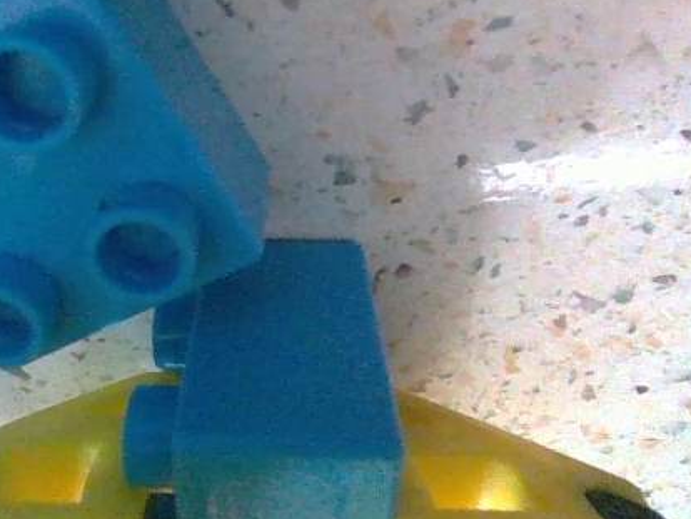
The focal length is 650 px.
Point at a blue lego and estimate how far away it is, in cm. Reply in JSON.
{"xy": [276, 446], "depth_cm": 5.6}
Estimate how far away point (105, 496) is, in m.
0.061
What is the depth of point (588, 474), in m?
0.064
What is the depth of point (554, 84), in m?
0.070
